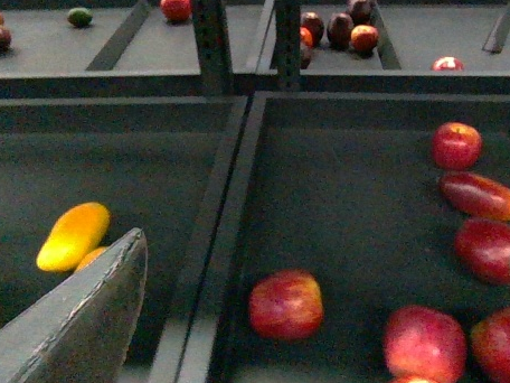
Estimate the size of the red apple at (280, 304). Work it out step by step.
Physical size ≈ 8.3 cm
Opposite edges: (248, 304), (322, 304)
Size in pixels = 322 − 248 = 74 px
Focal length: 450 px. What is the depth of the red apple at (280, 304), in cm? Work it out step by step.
Distance from the camera = focal length × physical size / size in pixels = 450 × 8.3 / 74 = 50.5 cm
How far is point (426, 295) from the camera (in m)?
0.560
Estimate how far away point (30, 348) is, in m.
0.064
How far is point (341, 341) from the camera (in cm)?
50.7
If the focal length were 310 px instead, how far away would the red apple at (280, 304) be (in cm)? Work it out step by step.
Distance from the camera = focal length × physical size / size in pixels = 310 × 8.3 / 74 = 34.8 cm
